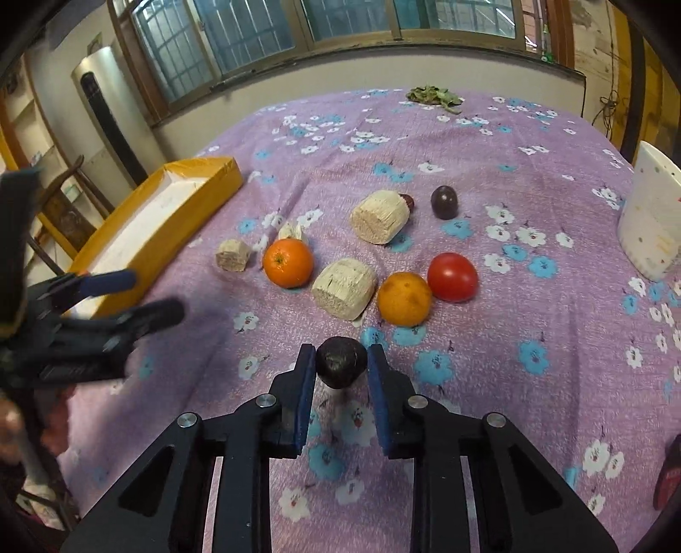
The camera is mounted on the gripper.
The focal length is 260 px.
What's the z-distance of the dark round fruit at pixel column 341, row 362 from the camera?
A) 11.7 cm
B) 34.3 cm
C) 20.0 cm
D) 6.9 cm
A
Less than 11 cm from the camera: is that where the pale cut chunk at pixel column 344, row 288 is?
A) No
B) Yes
A
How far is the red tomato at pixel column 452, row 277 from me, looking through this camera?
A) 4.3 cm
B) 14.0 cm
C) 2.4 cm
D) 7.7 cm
B
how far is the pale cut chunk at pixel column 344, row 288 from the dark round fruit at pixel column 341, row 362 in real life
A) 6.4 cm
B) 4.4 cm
B
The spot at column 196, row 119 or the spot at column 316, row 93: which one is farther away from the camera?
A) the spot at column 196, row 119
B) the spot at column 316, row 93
A
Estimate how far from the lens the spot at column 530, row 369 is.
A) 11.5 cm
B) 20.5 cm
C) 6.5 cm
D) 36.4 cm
A
